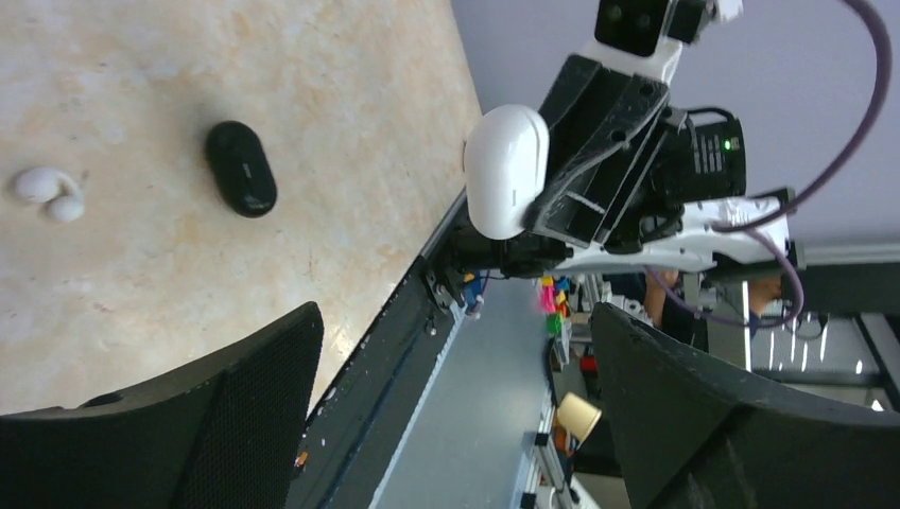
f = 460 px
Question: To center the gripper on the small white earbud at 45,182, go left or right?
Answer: From what I can see, left.

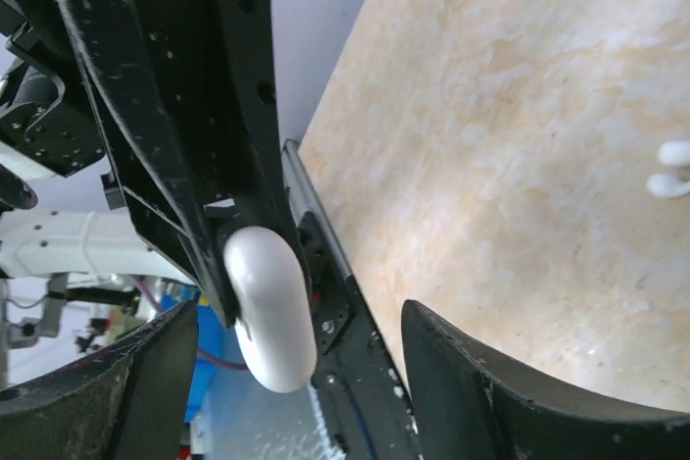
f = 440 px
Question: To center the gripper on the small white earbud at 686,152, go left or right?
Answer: From what I can see, right.

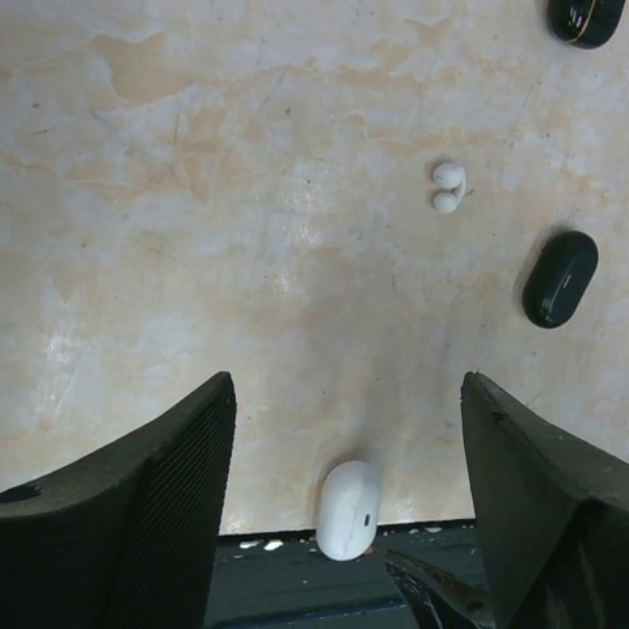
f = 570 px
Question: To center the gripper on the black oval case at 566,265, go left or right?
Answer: From what I can see, right.

